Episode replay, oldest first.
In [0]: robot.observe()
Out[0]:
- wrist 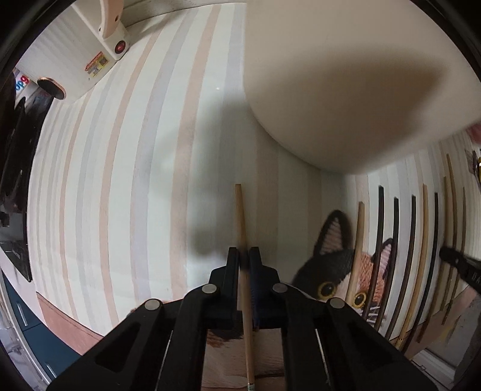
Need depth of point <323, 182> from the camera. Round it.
5 inches.
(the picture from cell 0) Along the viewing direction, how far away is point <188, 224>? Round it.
5 inches.
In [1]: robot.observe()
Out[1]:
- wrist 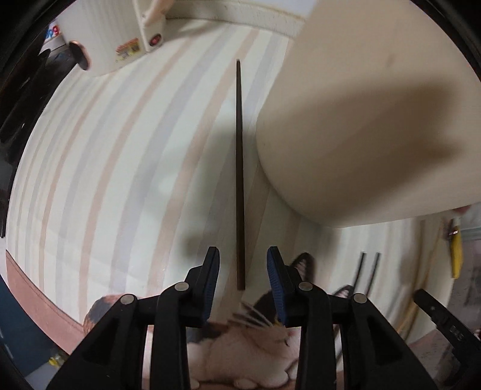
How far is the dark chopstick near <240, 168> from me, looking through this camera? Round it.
6 inches.
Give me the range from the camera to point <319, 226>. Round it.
6 inches.
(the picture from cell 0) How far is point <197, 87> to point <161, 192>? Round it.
4 inches.
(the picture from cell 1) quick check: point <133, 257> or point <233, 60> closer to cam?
Point <133, 257>.
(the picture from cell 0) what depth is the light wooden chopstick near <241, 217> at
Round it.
5 inches.
